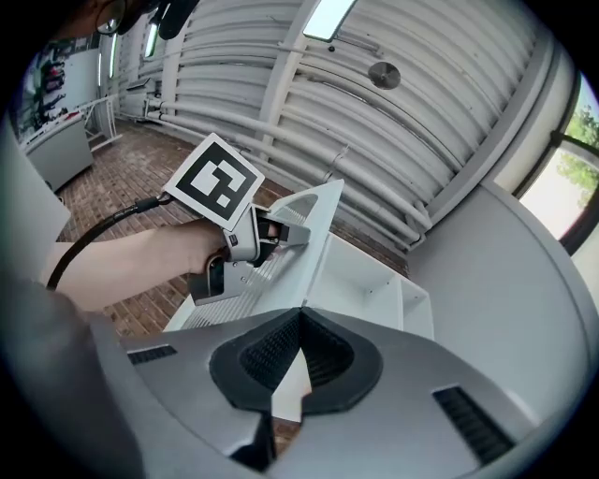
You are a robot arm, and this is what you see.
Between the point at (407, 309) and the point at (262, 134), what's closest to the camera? the point at (407, 309)
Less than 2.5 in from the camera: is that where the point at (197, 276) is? no
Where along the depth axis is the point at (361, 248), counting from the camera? 46.5 in
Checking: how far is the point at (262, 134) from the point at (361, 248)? 55.5 in
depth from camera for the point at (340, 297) 27.9 in
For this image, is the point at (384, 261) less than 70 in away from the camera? yes
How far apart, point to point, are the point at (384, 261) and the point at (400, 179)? 32.5 in
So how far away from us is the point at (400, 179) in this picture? 46.1 in
